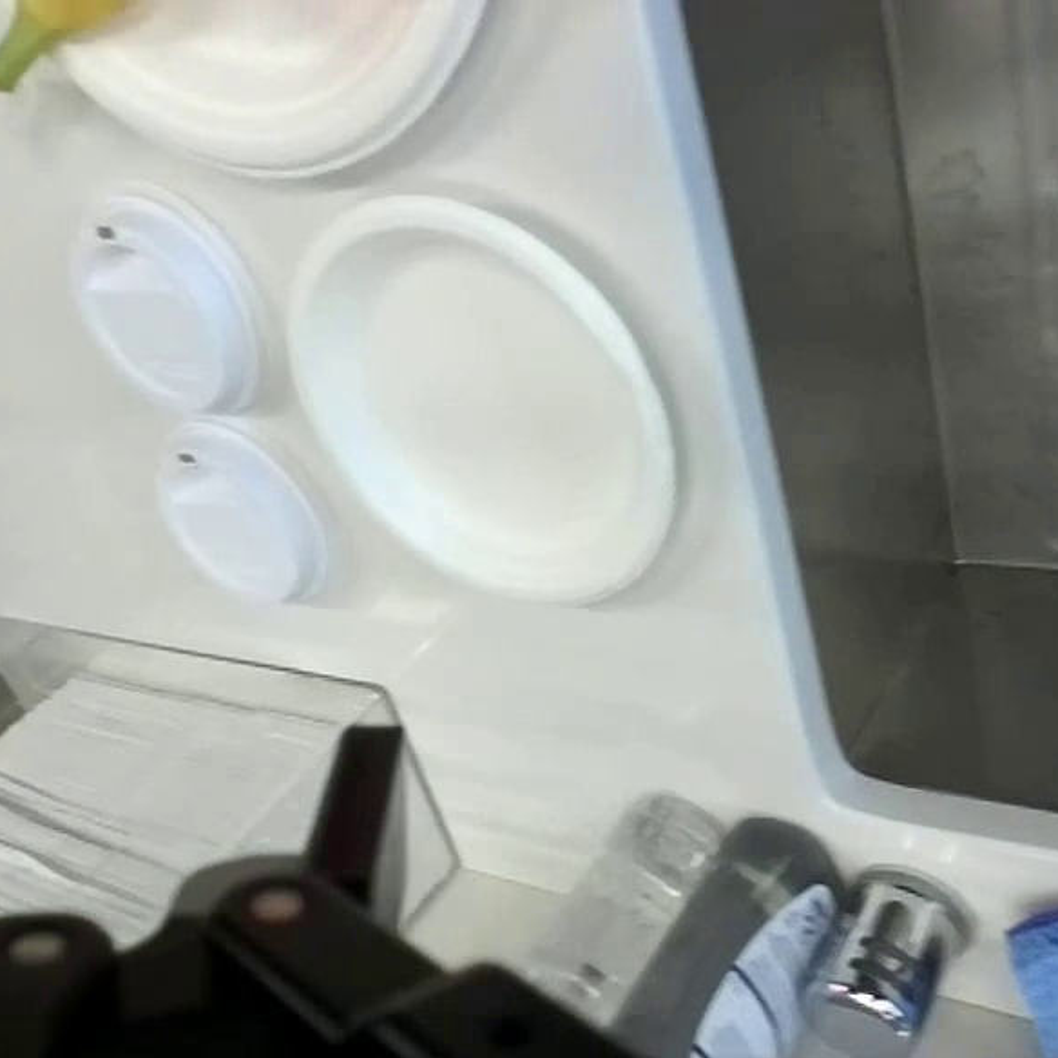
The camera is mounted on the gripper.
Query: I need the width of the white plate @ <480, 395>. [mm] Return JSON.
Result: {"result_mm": 152}
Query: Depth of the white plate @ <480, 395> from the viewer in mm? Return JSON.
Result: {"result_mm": 449}
